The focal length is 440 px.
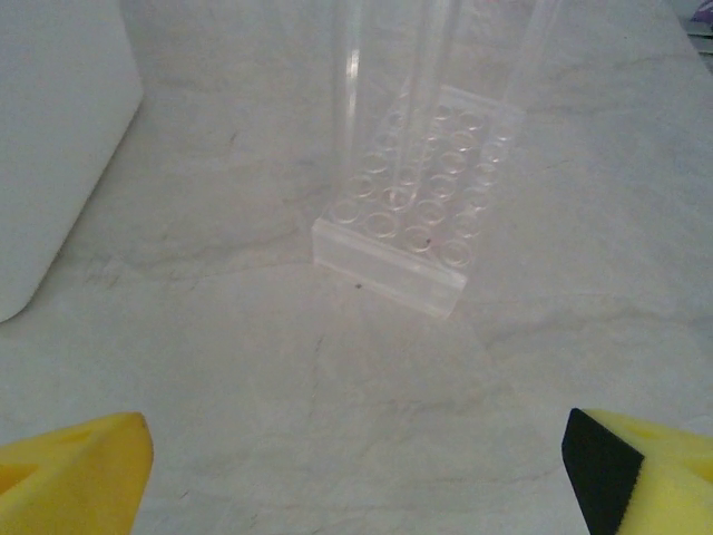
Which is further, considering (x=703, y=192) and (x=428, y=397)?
(x=703, y=192)

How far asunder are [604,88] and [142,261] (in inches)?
13.73

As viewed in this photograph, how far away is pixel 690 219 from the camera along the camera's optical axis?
266mm

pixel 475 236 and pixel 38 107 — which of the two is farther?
pixel 475 236

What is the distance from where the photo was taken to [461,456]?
18.8 centimetres

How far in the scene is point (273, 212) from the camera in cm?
25.4

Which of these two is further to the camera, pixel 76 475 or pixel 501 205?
pixel 501 205

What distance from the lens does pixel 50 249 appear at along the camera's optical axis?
0.219 metres

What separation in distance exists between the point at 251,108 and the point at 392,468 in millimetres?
243

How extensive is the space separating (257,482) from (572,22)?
0.433 metres

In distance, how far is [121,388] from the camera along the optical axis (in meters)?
0.196

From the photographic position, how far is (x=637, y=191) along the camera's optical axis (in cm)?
27.7

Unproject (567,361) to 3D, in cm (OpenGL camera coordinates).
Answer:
(10.6, -4.5, -21.3)

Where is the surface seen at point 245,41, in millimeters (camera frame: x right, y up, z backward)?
(-83, 179, -343)

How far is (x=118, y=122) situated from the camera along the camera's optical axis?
0.267 metres

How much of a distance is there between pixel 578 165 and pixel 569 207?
40mm

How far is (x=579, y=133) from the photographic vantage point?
0.304 metres
